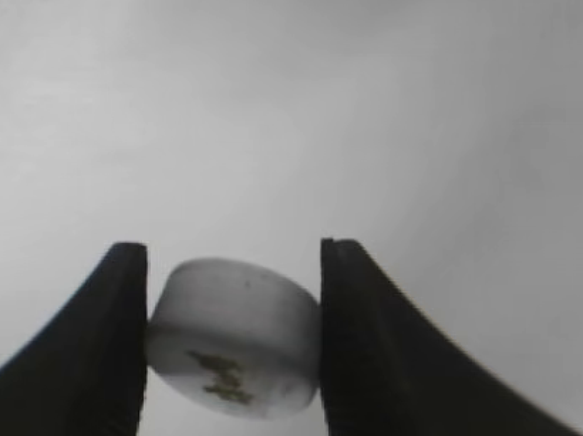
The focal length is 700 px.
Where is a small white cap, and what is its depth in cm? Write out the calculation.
Position in the image: (233, 337)
Endpoints: (148, 326), (320, 350)
Size in pixels = sqrt((320 - 148)^2 + (350 - 326)^2) = 174 px
Physical size: about 2.7 cm
Distance from the camera = focal length * physical size / size in pixels = 700 * 2.7 / 174 = 10.9 cm
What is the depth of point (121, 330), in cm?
9.2
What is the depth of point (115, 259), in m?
0.11
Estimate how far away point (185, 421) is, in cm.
29.6
